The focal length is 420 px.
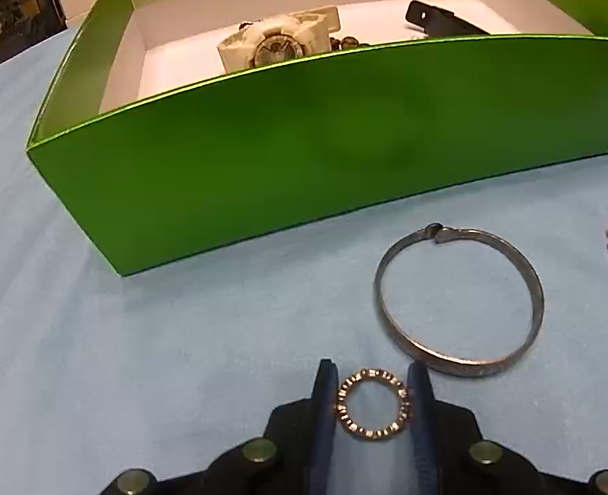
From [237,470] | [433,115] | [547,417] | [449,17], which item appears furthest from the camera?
[449,17]

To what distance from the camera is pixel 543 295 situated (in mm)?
131

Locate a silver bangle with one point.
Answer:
[460,301]

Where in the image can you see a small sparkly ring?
(375, 414)

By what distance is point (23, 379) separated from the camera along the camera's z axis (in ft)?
0.450

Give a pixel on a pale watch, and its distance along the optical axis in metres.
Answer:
[276,43], 0.194 metres

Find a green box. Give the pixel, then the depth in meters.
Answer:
(358,155), 0.142 meters

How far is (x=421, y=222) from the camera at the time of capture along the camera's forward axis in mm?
160

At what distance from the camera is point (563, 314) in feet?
0.422

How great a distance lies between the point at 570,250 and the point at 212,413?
14.8 cm

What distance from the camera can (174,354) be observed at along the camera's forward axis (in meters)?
0.139

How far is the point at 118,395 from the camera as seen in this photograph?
13.1 centimetres

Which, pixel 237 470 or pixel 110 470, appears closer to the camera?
pixel 237 470

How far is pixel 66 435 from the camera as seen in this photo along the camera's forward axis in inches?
4.85

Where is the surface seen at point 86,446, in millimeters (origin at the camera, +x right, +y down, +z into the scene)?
(-79, 67, 121)

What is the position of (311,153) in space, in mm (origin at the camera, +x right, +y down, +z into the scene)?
(2, -31, 136)

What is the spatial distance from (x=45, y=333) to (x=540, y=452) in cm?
19.0

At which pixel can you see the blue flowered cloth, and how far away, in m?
(31, 353), 0.144 m

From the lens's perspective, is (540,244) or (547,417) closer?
(547,417)

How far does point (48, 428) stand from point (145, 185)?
97 mm

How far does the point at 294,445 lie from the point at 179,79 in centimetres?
23.3

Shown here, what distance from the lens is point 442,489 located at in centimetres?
6.3
